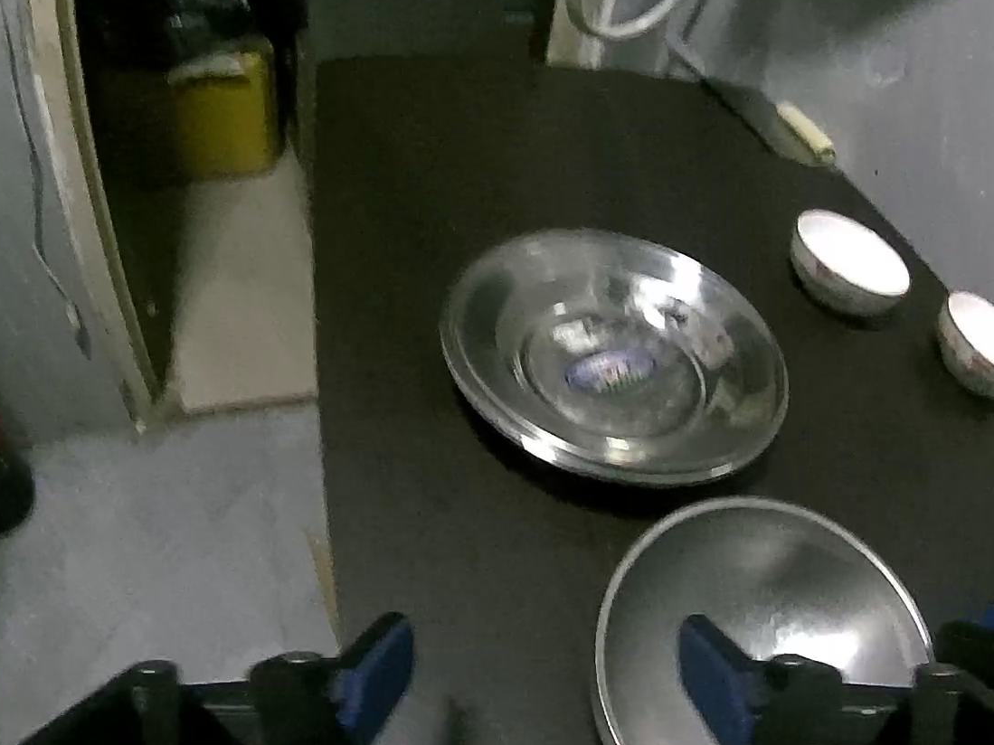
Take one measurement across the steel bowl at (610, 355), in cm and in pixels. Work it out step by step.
Physical span ≈ 16.5 cm
Edges: (442, 323), (787, 392)
Span in pixels = √((787 - 442)² + (392 - 323)²) = 352 px
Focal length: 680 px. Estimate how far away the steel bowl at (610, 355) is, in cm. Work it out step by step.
Depth = focal length × physical span / span in pixels = 680 × 16.5 / 352 = 31.9 cm
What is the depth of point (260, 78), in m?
1.405
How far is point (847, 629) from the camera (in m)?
0.230
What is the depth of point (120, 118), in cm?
132.8
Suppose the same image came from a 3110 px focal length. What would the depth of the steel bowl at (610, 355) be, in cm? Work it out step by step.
Depth = focal length × physical span / span in pixels = 3110 × 16.5 / 352 = 145.8 cm
